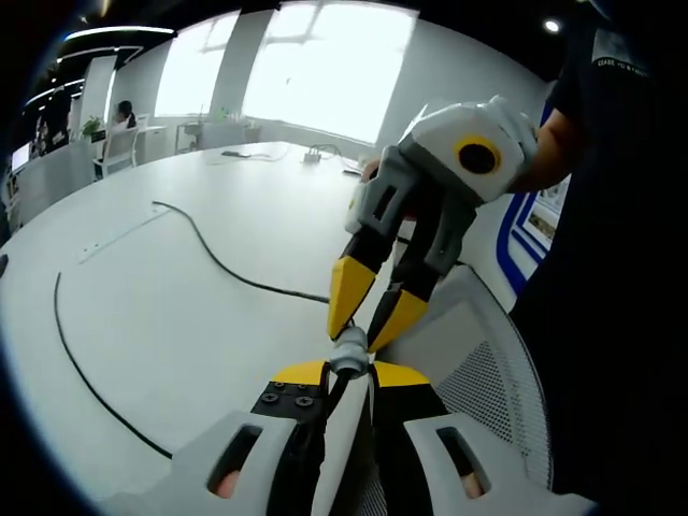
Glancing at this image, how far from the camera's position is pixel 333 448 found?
0.596 ft

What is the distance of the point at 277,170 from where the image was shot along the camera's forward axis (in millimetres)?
978

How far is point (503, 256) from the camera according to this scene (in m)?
1.791

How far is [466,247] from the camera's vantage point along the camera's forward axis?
2462 millimetres

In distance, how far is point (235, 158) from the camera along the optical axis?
1.020m

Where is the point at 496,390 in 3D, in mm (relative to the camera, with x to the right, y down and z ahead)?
(147, 129, 162)

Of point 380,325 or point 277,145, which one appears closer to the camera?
point 380,325

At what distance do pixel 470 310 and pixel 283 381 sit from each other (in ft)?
0.812

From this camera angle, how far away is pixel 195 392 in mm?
180

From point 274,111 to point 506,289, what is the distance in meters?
3.250

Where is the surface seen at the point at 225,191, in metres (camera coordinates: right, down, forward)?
(-0.392, -0.220, 0.631)

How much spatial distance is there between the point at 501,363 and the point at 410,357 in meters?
0.143

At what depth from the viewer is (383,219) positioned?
14.2cm

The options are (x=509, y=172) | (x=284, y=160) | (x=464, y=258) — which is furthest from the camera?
(x=464, y=258)

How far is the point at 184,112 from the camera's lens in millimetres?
2484

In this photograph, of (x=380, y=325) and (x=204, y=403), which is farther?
(x=204, y=403)

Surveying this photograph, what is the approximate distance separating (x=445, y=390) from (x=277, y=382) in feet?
0.705

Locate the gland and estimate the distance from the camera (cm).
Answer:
(350, 350), 11.9 cm
